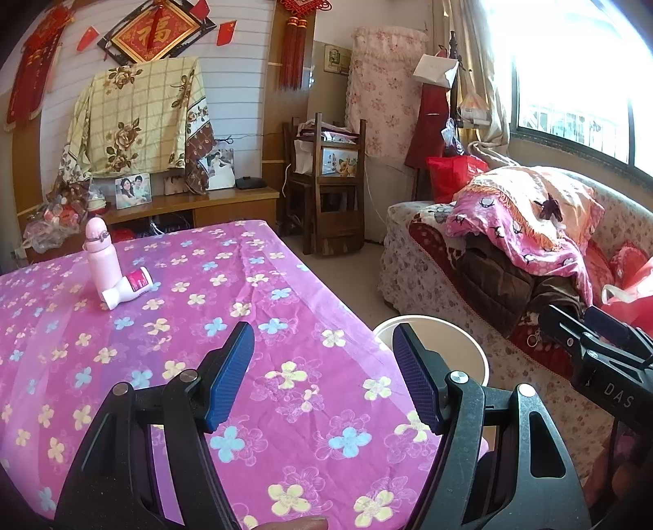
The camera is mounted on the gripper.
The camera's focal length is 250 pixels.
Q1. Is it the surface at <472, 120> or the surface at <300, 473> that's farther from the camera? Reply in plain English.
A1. The surface at <472, 120> is the farther one.

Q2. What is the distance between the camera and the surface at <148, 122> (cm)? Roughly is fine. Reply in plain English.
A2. 107 cm or so.

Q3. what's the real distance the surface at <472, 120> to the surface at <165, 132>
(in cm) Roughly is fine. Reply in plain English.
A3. ~192 cm

